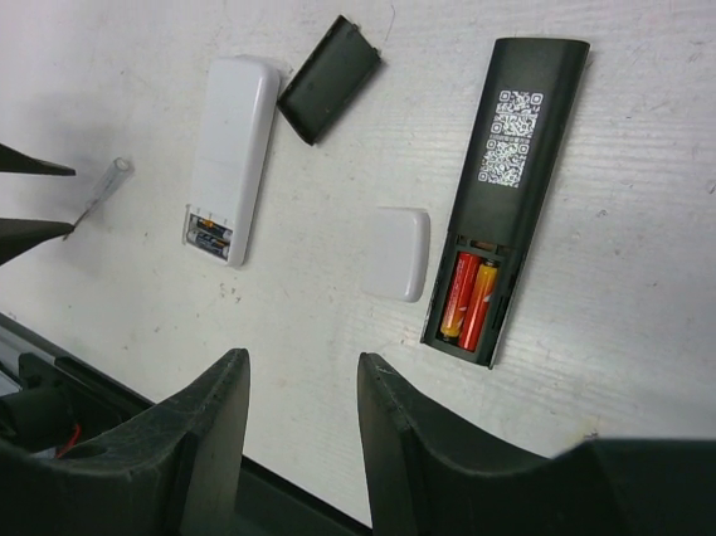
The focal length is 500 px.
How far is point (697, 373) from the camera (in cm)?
20.0
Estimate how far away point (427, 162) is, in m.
0.259
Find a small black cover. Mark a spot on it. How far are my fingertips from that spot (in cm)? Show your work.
Where the fingertips would meet: at (300, 362), depth ≈ 14.9 cm
Small black cover: at (342, 62), depth ≈ 27.7 cm
Forward = object depth − fingertip depth = 27.7 − 14.9 = 12.8 cm
Right of the fingertips ≈ 2.1 cm
Down from the fingertips ≈ -15.2 cm
Straight-line distance = √(forward² + right² + down²) = √(12.8² + 2.1² + (-15.2)²) = 20.0 cm
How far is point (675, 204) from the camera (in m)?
0.199
